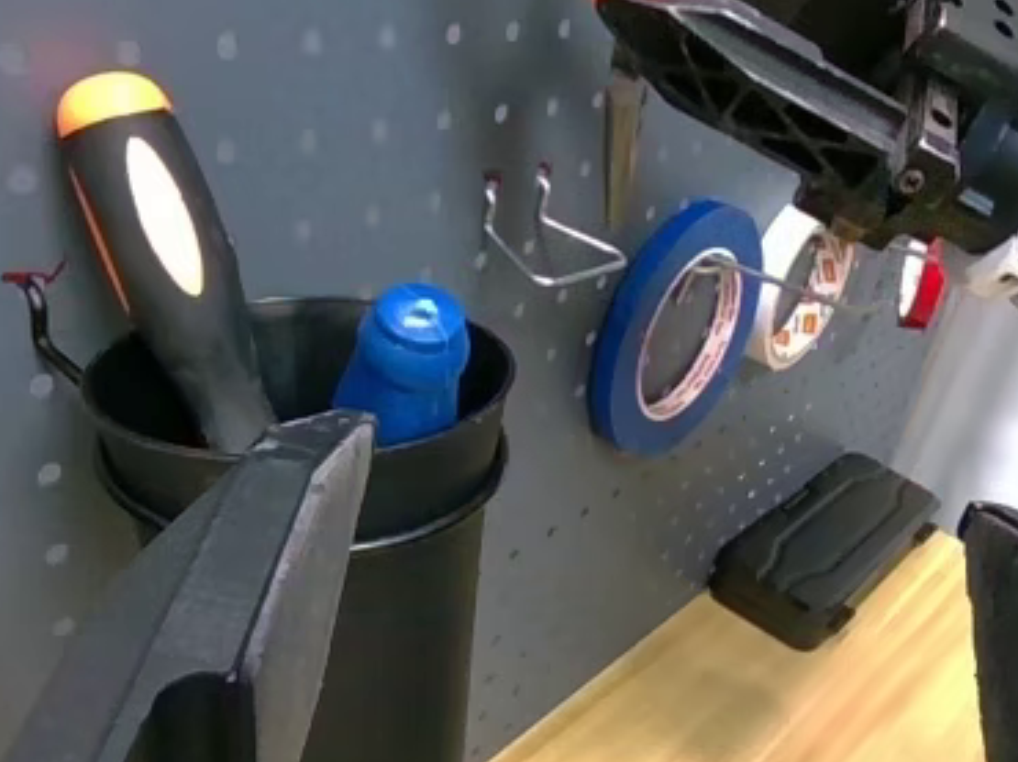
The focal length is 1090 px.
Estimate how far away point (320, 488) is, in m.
0.10
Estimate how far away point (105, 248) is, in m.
0.22
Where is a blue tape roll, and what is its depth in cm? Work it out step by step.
Pixel: (675, 325)
Edges: (624, 453), (730, 206)
Apparent size = √((730 - 624)² + (453 - 206)²) = 269 px
Actual size ≈ 11.4 cm
Depth = focal length × actual size / apparent size = 1090 × 11.4 / 269 = 46.2 cm
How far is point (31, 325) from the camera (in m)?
0.24
